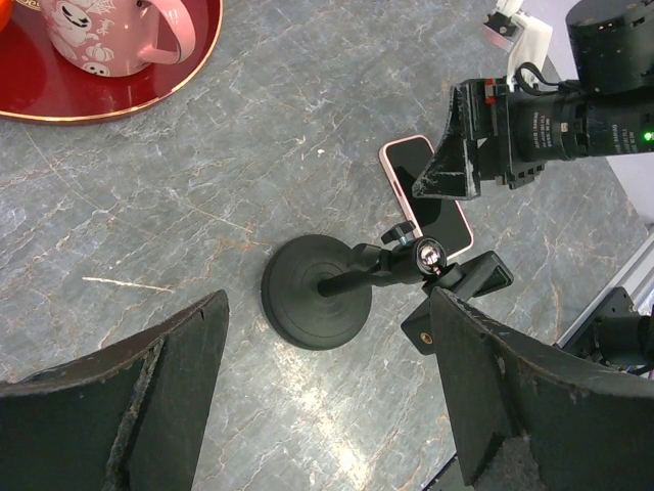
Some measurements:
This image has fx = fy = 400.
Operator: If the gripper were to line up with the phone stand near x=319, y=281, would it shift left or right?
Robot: left
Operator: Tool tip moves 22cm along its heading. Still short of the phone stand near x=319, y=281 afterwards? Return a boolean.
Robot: false
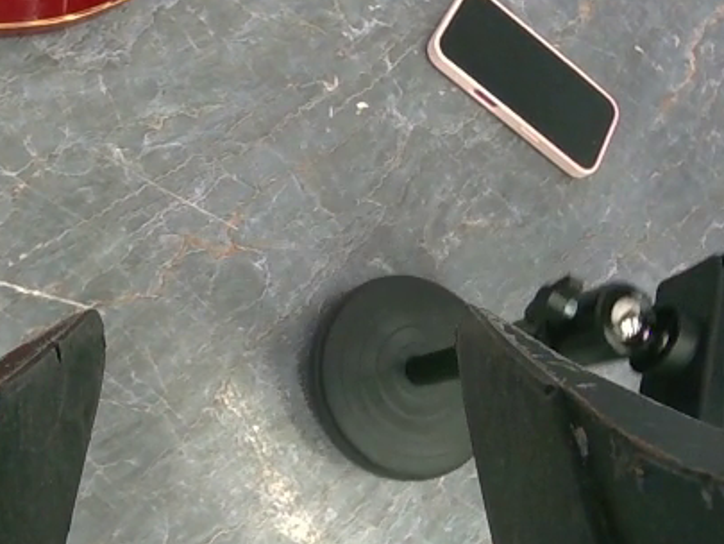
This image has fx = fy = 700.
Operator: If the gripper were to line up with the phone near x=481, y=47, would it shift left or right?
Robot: right
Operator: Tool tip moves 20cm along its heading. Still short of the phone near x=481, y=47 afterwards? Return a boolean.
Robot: true
